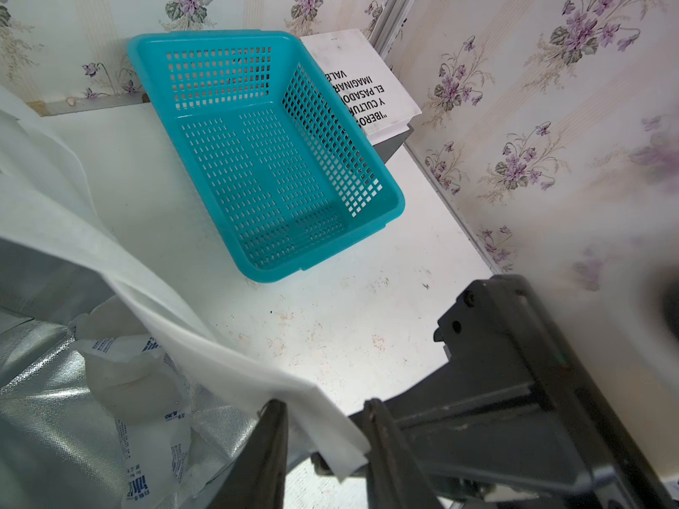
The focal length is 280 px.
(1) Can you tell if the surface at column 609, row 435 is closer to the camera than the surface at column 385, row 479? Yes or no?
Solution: no
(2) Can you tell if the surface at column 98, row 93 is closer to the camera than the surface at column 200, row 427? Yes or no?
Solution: no
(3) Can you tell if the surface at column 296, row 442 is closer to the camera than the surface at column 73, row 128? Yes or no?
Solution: yes
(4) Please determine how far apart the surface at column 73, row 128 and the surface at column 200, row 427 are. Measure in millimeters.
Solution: roughly 405 millimetres
